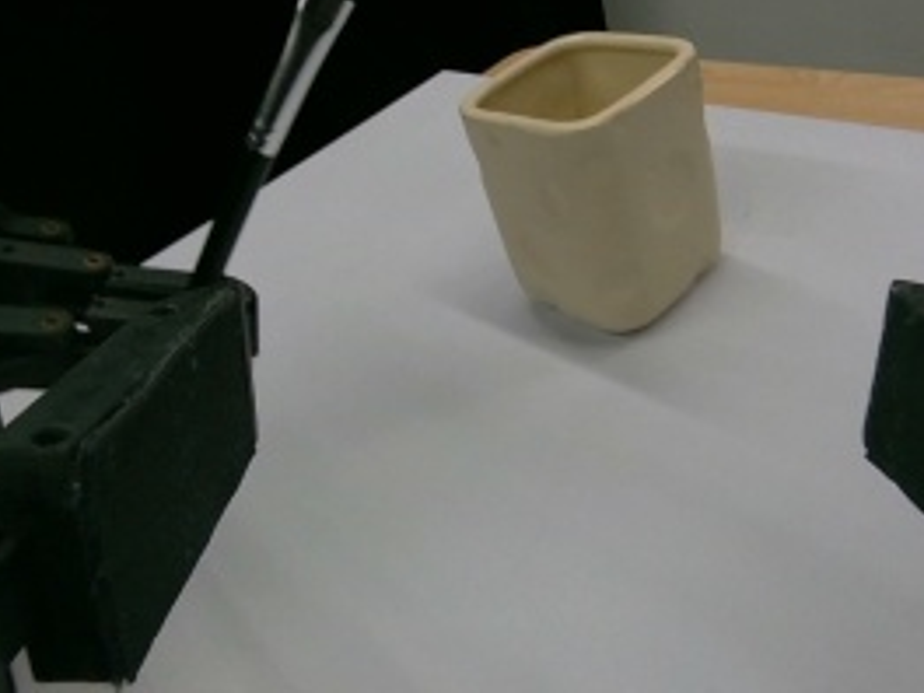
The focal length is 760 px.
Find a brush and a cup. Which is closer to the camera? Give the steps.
Brush: pixel (285, 78), depth ≈ 16.3 cm
Cup: pixel (600, 176), depth ≈ 28.4 cm
Compare the depths: 16.3 < 28.4
Answer: brush
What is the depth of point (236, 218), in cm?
18.4
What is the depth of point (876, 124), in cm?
44.3
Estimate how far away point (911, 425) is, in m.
0.091
